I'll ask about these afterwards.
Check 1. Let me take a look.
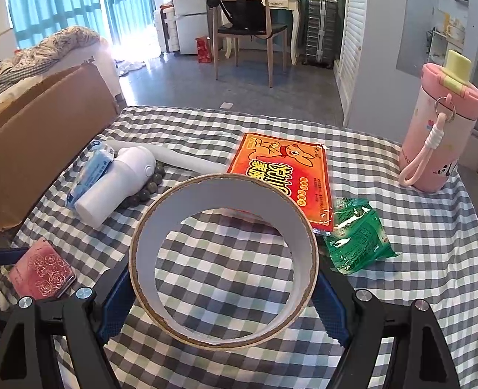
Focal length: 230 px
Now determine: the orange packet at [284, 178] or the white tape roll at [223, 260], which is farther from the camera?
The orange packet.
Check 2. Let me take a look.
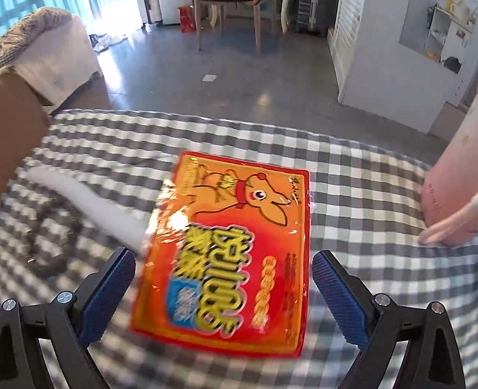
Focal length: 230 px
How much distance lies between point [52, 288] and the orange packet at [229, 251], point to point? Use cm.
Approximately 14.6 centimetres.
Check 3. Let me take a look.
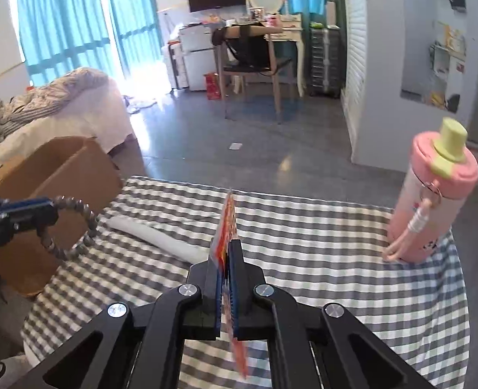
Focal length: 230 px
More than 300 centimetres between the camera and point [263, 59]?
No.
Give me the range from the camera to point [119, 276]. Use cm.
Approximately 25.0 centimetres.
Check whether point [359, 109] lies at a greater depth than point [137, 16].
No.
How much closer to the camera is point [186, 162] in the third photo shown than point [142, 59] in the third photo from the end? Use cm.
89.9 centimetres.
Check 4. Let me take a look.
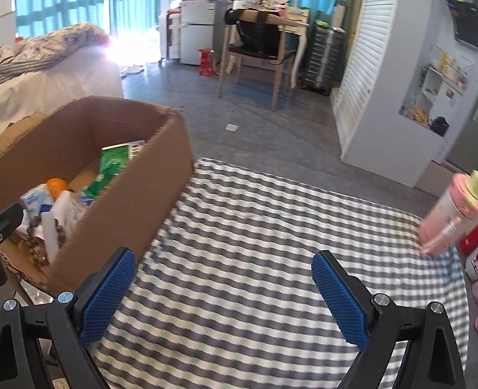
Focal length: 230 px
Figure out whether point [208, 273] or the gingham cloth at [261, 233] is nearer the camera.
Point [208, 273].
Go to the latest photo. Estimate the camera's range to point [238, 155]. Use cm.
Approximately 124.0 centimetres.
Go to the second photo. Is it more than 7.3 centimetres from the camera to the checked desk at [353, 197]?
Yes.
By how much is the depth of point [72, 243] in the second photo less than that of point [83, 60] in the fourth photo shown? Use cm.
78.7 centimetres.
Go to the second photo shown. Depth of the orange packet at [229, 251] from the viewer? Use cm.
Approximately 12.8 centimetres.
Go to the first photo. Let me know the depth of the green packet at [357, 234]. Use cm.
Approximately 16.5 centimetres.
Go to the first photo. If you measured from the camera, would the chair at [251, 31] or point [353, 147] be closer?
Point [353, 147].
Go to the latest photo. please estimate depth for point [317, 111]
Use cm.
Approximately 178.1 centimetres.
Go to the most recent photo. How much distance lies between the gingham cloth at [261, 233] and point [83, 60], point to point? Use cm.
Approximately 140.7 centimetres.
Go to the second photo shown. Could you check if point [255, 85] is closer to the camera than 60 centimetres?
No.
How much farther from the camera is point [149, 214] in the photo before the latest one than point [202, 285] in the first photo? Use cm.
16.5 centimetres.
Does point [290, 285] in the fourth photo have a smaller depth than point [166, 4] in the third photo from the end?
Yes.
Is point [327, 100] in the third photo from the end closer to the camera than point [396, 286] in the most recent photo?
No.
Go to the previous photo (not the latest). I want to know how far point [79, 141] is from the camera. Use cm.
Approximately 34.5 centimetres.
